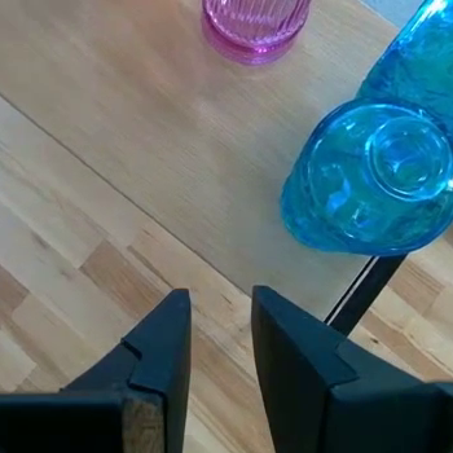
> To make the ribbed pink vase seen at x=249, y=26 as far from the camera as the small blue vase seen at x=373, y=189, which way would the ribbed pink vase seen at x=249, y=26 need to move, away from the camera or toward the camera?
Toward the camera.
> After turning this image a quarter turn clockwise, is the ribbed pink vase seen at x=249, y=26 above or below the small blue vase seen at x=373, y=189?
Above.
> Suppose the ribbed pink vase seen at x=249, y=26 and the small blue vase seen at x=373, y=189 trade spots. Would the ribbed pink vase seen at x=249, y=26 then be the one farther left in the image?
No.
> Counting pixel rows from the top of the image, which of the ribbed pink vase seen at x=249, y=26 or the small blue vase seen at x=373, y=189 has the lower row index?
The ribbed pink vase.
